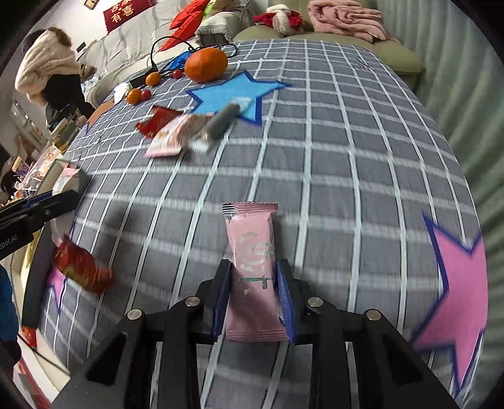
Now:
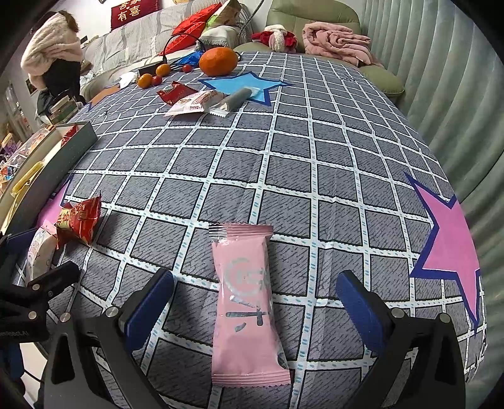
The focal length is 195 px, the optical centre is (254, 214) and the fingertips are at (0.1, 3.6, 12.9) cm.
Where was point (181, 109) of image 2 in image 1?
[159, 147]
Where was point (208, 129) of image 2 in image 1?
[186, 174]
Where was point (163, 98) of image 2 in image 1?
[142, 130]
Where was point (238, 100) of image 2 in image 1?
[221, 125]
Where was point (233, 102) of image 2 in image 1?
[215, 129]
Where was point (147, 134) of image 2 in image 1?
[131, 179]
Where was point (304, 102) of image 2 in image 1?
[304, 113]
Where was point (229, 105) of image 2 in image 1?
[211, 134]
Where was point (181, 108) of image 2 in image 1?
[159, 146]
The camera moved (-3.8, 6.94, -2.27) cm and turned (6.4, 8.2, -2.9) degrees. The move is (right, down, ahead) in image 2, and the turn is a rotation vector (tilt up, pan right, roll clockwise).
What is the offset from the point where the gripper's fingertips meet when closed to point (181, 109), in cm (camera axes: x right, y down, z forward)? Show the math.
Match in image 1: (159, 147)
Lens distortion: too large to triangulate
Depth by eye ≈ 19.9 cm
Right of the camera ≈ -8.8 cm
Down from the camera ≈ -12.8 cm
From the fingertips = (right, down, depth) − fingertips = (-8.8, -12.8, 19.9) − (0.1, 3.6, 12.9) = (-8.9, -16.4, 7.0) cm
If I closed now, would that point be between the fingertips? no
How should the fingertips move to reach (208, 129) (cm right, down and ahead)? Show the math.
Match in image 1: (186, 174)
Lens distortion: too large to triangulate
Depth by eye ≈ 19.4 cm
Right of the camera ≈ -5.1 cm
Down from the camera ≈ -9.4 cm
From the fingertips = (right, down, depth) − fingertips = (-5.1, -9.4, 19.4) − (0.1, 3.6, 12.9) = (-5.2, -13.0, 6.5) cm
If I closed now, would that point be between the fingertips? no
